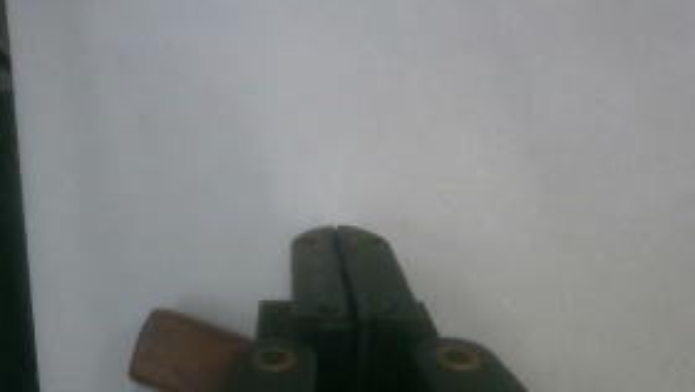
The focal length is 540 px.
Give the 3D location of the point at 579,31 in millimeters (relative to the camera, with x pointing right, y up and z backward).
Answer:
(55, 39, -138)

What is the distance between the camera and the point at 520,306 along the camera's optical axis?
4.50 inches

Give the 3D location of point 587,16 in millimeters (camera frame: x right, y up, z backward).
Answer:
(57, 43, -139)

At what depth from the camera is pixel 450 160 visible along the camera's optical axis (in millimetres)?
127

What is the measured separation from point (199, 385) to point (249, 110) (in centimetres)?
6.8

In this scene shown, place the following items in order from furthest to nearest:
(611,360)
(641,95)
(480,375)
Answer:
(641,95) > (611,360) > (480,375)

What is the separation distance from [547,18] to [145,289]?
116 millimetres

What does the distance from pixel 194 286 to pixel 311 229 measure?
0.03 metres

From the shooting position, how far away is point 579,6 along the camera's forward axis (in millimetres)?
140

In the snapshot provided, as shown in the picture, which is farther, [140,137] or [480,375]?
[140,137]

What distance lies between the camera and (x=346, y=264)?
86 mm

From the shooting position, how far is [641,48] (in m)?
0.14

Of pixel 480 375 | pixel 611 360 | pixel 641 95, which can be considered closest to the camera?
pixel 480 375

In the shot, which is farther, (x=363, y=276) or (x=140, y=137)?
(x=140, y=137)

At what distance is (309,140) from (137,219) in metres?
0.05

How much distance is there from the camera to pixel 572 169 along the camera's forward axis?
0.409 ft

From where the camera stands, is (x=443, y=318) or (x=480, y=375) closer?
(x=480, y=375)

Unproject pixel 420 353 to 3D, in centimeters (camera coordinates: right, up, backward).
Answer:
(0.9, -2.0, -7.0)

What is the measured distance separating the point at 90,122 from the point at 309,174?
0.06m

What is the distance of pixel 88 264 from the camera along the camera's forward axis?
0.402 ft

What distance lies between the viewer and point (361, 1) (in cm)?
14.5

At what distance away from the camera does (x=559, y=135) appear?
0.13 m
